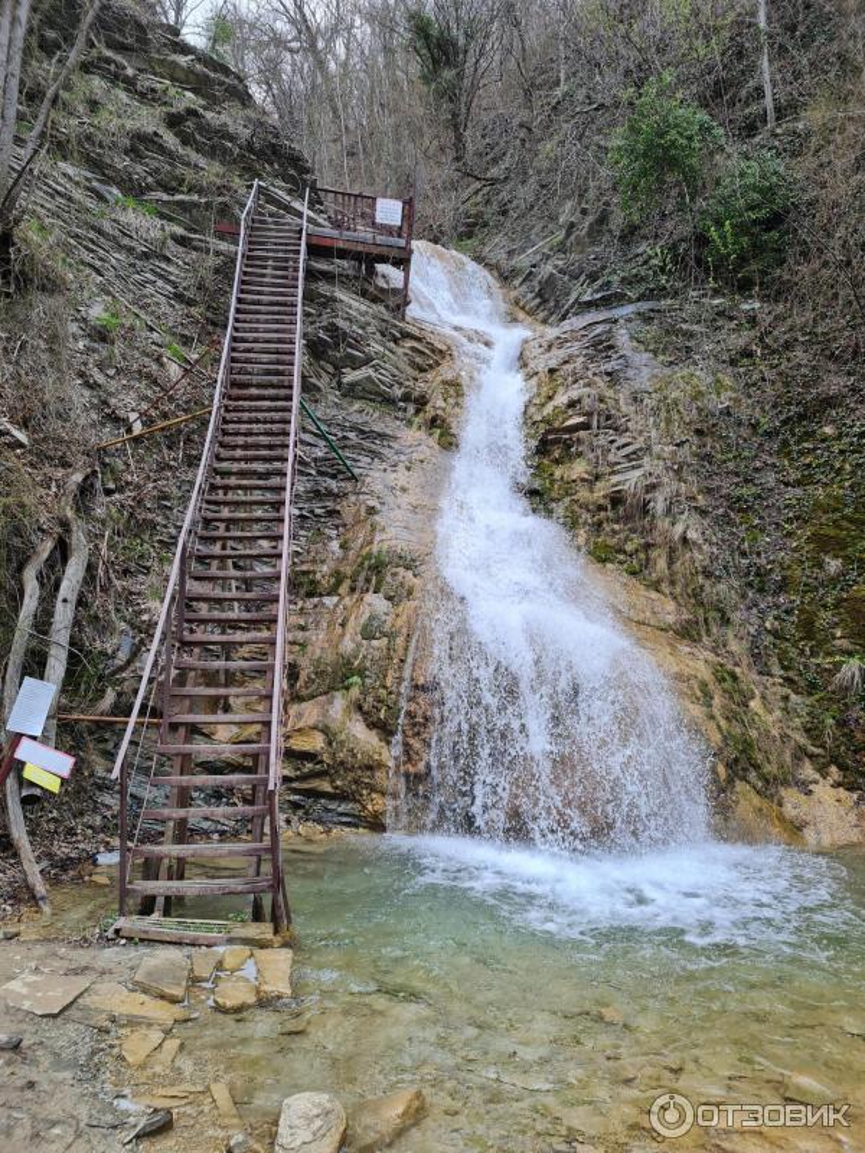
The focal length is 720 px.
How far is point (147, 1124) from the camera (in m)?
2.809
